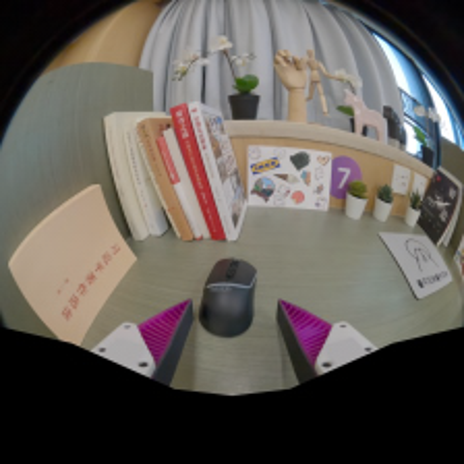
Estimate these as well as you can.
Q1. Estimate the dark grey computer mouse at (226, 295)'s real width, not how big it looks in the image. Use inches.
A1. About 2.4in, judging by the image.

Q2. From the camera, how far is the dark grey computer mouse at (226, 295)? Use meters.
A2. Looks like 0.182m.

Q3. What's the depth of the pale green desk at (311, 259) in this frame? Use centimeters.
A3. That's 27.0cm.

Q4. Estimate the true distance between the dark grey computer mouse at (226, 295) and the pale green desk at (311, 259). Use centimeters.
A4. 16.1cm or so.

